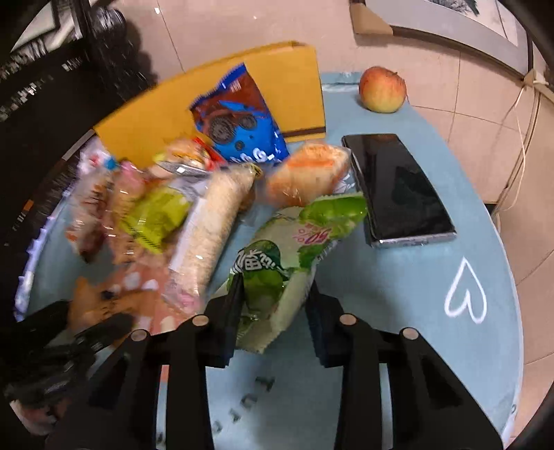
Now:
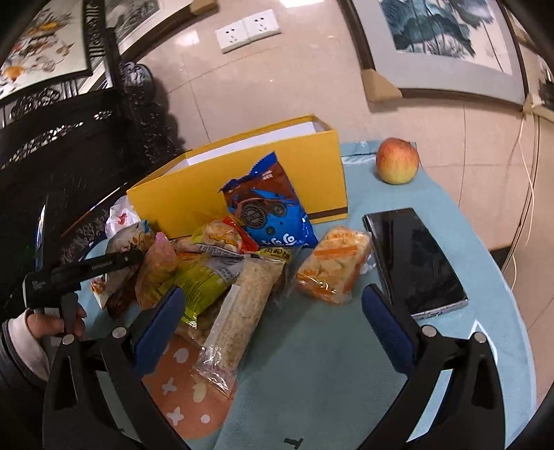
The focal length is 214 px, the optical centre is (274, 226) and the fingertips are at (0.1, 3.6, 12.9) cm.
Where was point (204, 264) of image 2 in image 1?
[168, 185]
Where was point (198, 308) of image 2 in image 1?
[163, 232]
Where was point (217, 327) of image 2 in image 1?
[182, 246]
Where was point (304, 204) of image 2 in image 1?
[277, 120]
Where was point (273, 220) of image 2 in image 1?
[242, 133]
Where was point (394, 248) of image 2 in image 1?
[377, 176]
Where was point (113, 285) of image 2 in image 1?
[86, 229]
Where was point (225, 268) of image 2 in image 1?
[190, 187]
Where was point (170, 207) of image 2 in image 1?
[139, 138]
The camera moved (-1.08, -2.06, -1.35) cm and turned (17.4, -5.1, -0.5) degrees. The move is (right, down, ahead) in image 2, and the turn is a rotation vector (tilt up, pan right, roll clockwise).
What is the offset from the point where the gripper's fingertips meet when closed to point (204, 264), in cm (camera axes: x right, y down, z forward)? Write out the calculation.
In image 1: (168, 185)
Lens distortion: too large to triangulate
Estimated depth ≈ 20.4 cm
Right of the camera ≈ -7.0 cm
Down from the camera ≈ 3.8 cm
From the fingertips = (right, down, depth) − fingertips = (-7.0, 3.8, 20.4) − (0.1, 3.6, 12.9) = (-7.1, 0.2, 7.5) cm
Between the fingers? no
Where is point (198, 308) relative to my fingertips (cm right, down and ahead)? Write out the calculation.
In image 1: (163, 232)
Lens distortion: too large to triangulate
Estimated depth ≈ 16.6 cm
Right of the camera ≈ -6.5 cm
Down from the camera ≈ 7.1 cm
From the fingertips = (right, down, depth) − fingertips = (-6.5, 7.1, 16.6) − (0.1, 3.6, 12.9) = (-6.6, 3.5, 3.7) cm
Between the fingers? no
